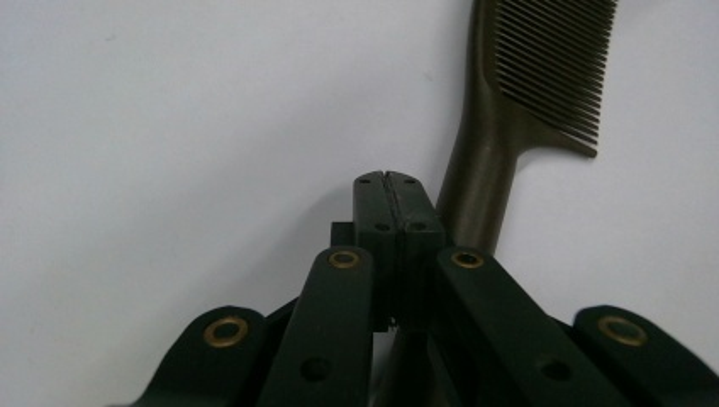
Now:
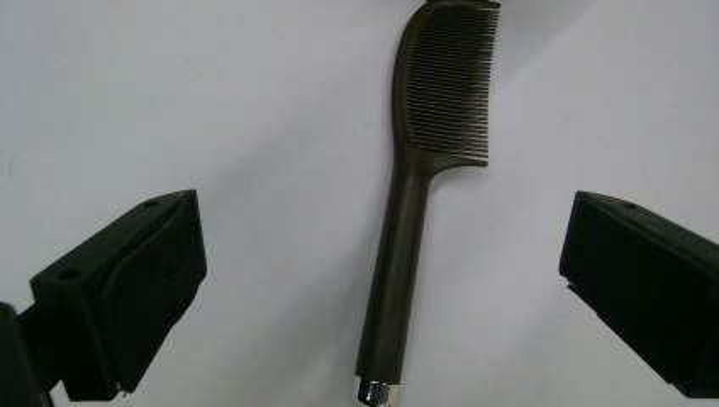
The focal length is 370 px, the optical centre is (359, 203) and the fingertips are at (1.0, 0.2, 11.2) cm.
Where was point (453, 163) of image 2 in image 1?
[552, 140]
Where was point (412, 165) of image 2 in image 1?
[492, 124]
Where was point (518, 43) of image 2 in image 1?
out of view
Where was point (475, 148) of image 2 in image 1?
[584, 127]
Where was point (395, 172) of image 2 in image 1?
[464, 132]
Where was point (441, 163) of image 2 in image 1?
[536, 134]
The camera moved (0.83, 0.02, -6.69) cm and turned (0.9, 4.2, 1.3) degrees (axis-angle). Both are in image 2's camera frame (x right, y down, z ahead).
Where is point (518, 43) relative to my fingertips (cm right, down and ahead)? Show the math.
In image 1: out of view, so can't triangulate
Estimated depth ~ 21.6 cm
Right of the camera ~ 9.3 cm
Down from the camera ~ -9.5 cm
Offset = (right, down, depth) - fingertips = (9.3, -9.5, 21.6) - (1.0, 0.2, 11.2) = (8.3, -9.7, 10.4) cm
Between the fingers? no
